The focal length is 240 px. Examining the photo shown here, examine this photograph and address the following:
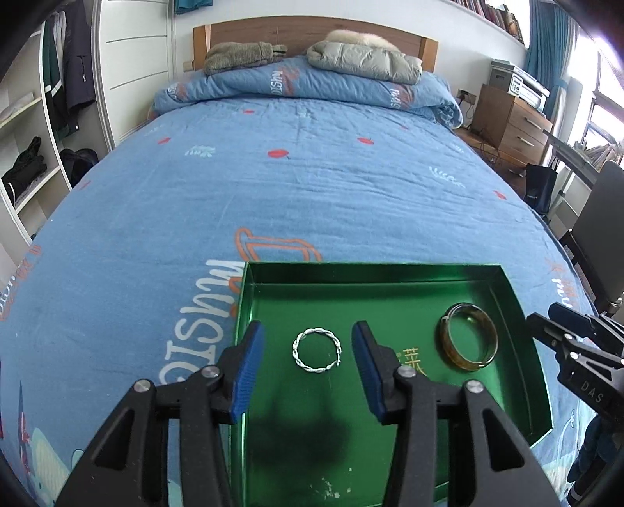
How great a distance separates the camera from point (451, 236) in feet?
1.050

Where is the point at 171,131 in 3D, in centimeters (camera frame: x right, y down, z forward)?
(-44.3, -42.3, 59.4)

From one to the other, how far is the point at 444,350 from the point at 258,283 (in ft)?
0.642

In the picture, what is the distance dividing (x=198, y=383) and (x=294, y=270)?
0.517 ft

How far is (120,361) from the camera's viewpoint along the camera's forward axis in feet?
0.544

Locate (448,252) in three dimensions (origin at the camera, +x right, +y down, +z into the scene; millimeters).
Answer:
(194, -15, 292)

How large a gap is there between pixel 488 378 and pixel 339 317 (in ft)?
0.578

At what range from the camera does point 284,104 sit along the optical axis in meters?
0.794

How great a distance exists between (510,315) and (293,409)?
0.262m

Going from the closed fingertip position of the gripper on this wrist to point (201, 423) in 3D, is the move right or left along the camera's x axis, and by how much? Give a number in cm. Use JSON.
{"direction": "left", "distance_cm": 3.1}

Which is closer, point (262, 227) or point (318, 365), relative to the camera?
point (318, 365)

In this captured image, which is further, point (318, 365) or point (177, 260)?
point (177, 260)

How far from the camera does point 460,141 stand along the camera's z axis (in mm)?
795

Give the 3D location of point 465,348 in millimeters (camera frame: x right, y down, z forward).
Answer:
(161, 88, 196)

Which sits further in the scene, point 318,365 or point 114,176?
point 114,176

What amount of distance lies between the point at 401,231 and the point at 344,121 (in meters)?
0.528

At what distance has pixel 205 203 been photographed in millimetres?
325

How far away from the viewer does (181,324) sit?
0.656 ft

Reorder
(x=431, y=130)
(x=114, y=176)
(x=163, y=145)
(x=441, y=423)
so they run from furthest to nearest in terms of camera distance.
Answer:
(x=431, y=130) > (x=163, y=145) > (x=114, y=176) > (x=441, y=423)

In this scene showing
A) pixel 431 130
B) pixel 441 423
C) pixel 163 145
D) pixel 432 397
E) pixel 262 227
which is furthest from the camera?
pixel 431 130

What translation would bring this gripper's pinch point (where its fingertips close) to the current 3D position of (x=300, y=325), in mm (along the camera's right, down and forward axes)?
(-8, 21, 78)

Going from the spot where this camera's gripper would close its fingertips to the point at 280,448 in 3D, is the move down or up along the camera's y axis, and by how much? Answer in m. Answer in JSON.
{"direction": "down", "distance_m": 0.104}

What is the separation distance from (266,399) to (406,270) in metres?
0.177

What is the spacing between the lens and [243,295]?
0.629ft

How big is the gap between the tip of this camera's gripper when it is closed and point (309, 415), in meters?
0.088

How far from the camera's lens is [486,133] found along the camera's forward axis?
1165 mm

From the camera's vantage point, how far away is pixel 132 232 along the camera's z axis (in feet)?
0.926
